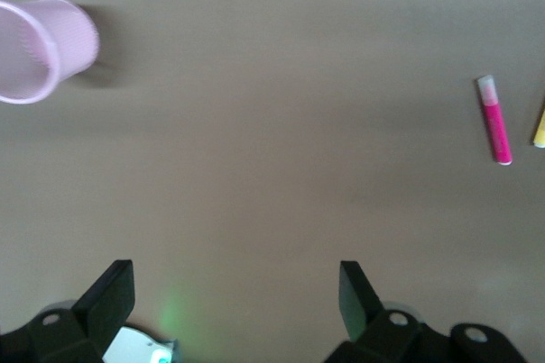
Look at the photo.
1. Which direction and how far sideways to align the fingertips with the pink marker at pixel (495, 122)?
30.6 cm right
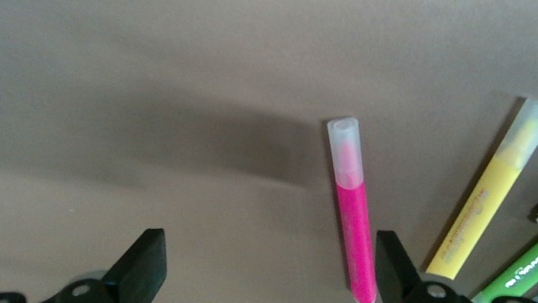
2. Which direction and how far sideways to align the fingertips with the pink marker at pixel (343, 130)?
3.5 cm right
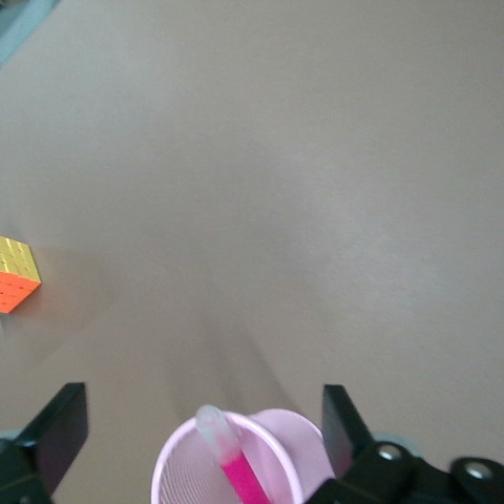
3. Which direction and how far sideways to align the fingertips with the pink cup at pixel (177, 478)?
2.2 cm left
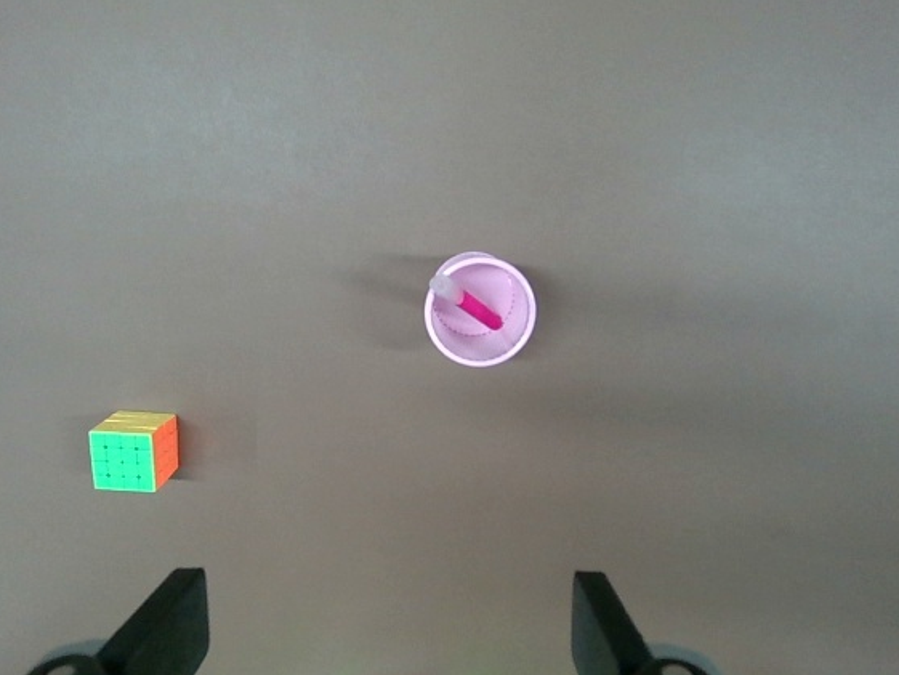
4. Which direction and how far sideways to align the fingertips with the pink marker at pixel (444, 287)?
2.2 cm right
